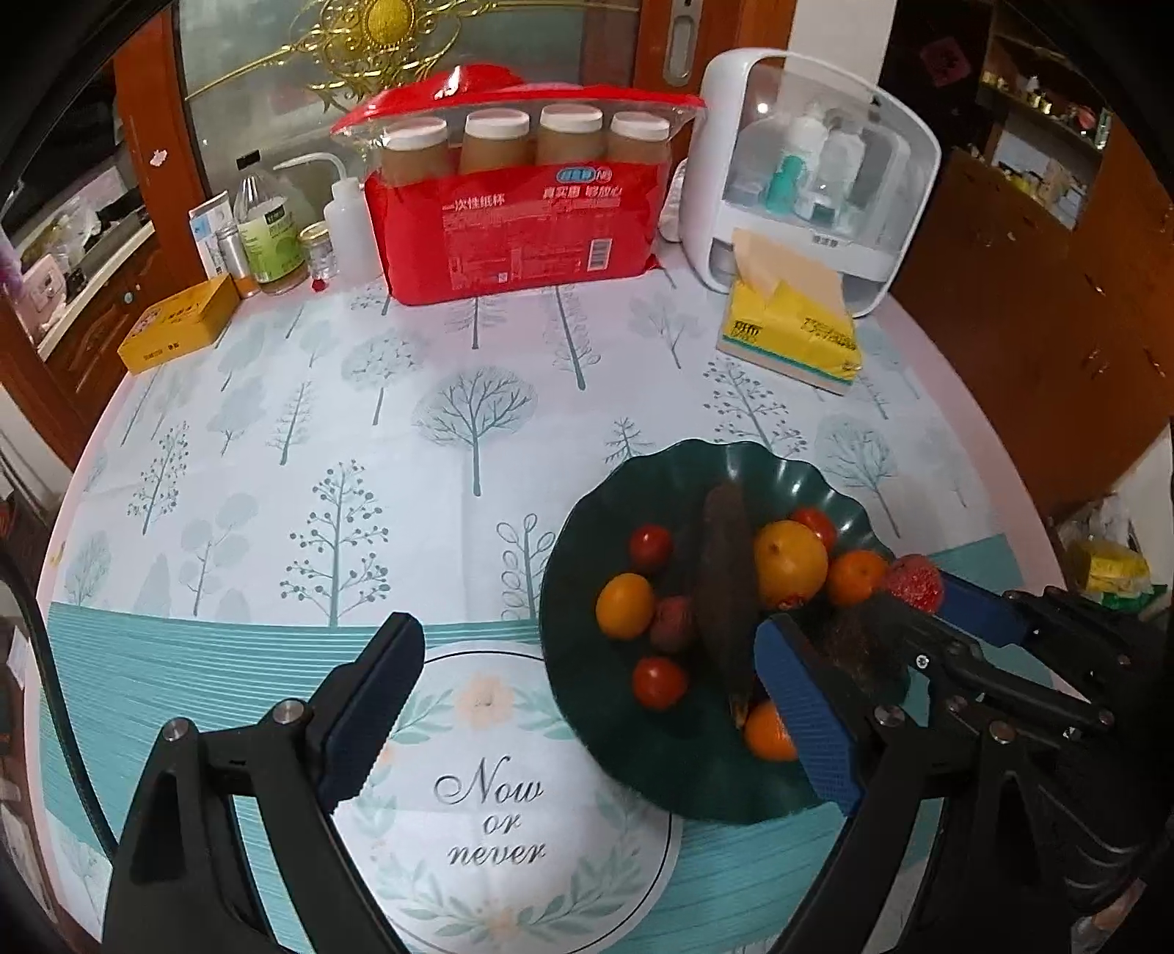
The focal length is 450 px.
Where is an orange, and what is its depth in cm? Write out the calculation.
Position in the image: (625, 604)
Opposite edges: (619, 638), (632, 573)
Span in the image = √((632 - 619)² + (638 - 573)²) = 66 px
Real span ≈ 3.6 cm
Depth = focal length × real span / span in the image = 450 × 3.6 / 66 = 24.5 cm
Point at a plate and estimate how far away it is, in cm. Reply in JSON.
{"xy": [687, 759], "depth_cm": 20.9}
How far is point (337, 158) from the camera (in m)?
0.326
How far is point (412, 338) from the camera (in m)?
0.387
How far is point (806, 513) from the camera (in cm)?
27.2
